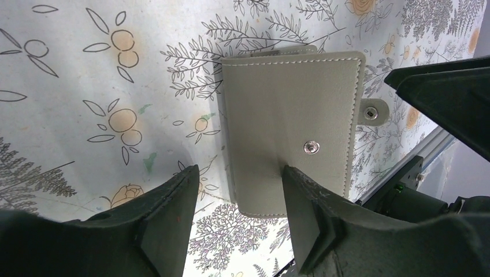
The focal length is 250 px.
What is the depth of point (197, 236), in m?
0.170
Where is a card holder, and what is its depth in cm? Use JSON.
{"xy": [293, 86], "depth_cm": 13.4}
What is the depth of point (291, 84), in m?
0.134
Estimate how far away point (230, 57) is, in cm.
14.6
